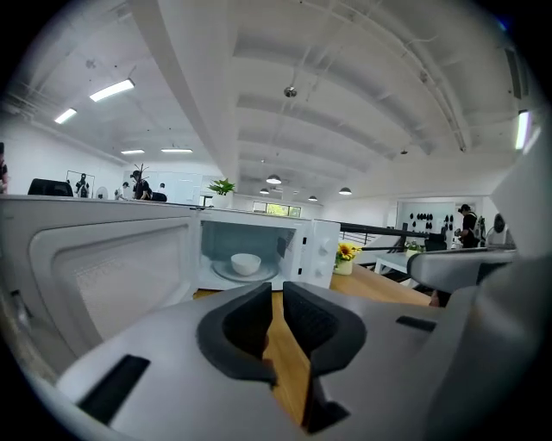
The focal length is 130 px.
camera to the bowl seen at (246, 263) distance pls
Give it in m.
0.404
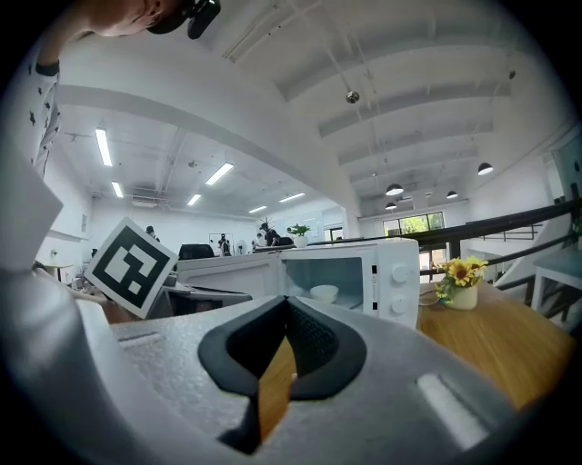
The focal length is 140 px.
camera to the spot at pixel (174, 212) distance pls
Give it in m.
4.555
